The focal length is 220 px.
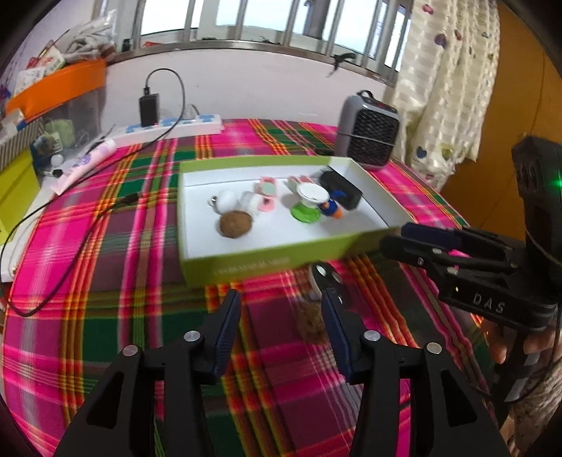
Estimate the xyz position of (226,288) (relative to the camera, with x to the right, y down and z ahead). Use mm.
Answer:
(-42, 38, 160)

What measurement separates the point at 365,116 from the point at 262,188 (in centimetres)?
21.8

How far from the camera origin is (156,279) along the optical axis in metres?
0.153

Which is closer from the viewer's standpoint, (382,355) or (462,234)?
(382,355)

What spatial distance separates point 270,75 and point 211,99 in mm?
177

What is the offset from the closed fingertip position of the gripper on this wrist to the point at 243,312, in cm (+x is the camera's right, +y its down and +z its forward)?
(-2.7, 1.9, 2.0)

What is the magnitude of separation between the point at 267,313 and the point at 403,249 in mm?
108

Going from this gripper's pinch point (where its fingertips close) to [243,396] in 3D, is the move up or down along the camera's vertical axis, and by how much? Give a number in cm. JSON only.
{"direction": "down", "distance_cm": 6.4}

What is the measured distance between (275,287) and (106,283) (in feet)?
0.485

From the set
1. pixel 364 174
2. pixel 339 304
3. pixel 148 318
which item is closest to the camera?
pixel 339 304

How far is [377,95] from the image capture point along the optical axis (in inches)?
23.16

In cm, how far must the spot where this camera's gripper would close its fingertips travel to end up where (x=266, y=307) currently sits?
3.2

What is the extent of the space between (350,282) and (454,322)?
13.5cm

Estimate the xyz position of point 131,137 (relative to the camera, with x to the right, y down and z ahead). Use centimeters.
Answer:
(-28.9, -19.6, 31.1)

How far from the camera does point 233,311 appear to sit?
0.097m

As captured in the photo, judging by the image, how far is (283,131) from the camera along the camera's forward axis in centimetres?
44.6

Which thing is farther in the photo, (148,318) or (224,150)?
(224,150)

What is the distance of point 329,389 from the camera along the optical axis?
4.63 inches

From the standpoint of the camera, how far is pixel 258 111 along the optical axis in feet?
1.794

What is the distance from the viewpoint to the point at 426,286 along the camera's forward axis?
19.4cm

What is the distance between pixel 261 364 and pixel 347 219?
0.609 feet

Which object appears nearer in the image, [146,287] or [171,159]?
[146,287]

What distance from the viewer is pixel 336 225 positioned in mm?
235

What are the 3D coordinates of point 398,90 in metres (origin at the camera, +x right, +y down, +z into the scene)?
(0.407, -0.511, 0.533)

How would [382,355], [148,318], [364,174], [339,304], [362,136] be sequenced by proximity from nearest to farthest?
[382,355], [339,304], [148,318], [364,174], [362,136]

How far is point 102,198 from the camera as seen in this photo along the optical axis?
0.205 meters

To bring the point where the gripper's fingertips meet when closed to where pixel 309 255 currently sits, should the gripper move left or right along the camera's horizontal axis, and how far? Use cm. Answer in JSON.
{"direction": "right", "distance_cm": 2.4}
